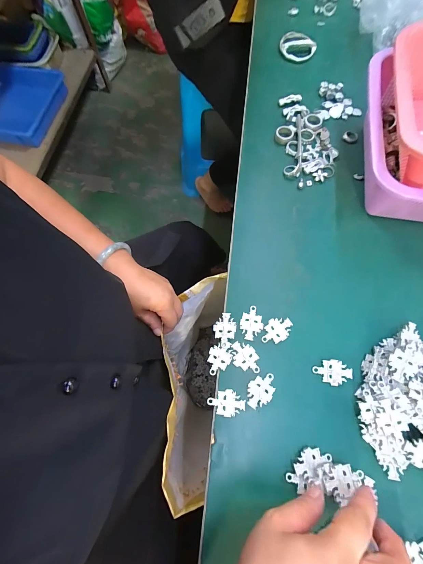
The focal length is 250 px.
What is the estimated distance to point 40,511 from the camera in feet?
0.469

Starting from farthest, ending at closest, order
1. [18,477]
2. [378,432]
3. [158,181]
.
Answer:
[158,181]
[378,432]
[18,477]

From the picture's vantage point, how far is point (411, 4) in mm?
372

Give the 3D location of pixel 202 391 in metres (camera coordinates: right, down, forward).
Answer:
(-0.027, 0.314, 0.726)

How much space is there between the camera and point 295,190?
35.0cm

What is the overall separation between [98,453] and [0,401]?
80 millimetres

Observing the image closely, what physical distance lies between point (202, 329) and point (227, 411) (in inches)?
22.14

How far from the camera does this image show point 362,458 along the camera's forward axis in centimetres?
24.3

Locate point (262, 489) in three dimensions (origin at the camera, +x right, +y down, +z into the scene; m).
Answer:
(0.049, 0.197, 0.241)

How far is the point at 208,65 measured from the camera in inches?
27.30

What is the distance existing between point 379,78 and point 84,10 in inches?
57.44

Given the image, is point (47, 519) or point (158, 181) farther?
point (158, 181)

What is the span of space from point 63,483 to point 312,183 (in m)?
0.397

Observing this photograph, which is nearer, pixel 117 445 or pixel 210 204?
pixel 117 445

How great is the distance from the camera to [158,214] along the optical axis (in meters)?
1.252

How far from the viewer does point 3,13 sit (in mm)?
1152

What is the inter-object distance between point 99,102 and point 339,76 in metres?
1.458

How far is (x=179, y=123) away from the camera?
1.398m

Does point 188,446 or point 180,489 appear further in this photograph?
point 188,446

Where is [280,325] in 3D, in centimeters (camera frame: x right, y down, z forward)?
(7.7, 4.9, 28.6)

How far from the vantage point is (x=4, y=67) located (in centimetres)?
112.9

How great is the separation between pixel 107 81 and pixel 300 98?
1.529m

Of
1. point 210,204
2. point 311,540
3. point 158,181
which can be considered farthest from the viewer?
point 158,181
